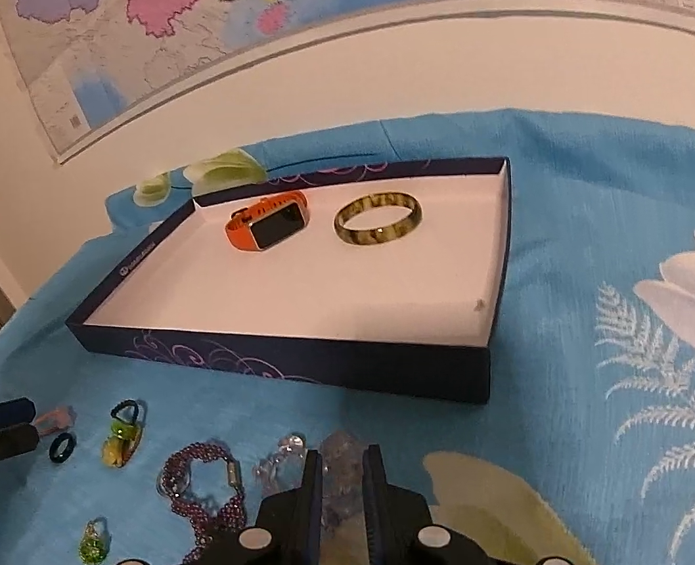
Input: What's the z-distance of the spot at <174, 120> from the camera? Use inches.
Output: Close to 17.8 inches.
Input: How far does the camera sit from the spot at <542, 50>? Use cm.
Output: About 27.1 centimetres.
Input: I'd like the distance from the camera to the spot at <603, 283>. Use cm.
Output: Maybe 18.0 centimetres.
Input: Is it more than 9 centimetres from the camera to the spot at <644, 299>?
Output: Yes
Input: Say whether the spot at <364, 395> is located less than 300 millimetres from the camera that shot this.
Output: Yes
